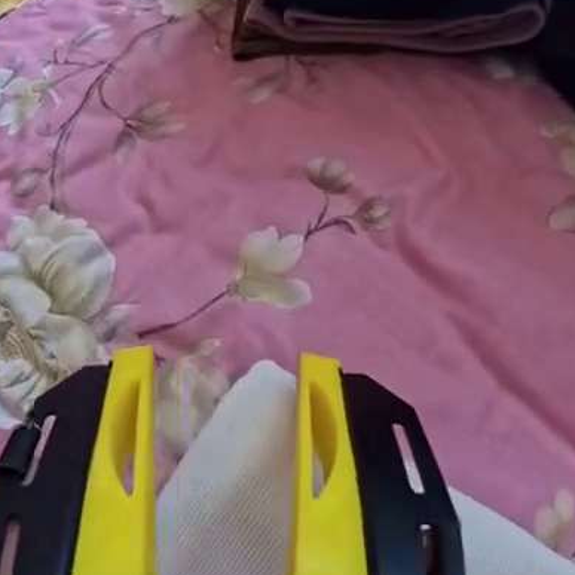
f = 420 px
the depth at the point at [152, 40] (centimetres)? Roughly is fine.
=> 36 cm.
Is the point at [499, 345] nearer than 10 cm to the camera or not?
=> Nope.
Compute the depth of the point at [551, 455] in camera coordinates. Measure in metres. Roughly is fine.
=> 0.22 m.
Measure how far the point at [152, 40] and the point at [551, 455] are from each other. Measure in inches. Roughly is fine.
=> 19 in.
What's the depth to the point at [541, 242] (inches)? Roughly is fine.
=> 11 in.
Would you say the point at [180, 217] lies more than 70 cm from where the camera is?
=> Nope.
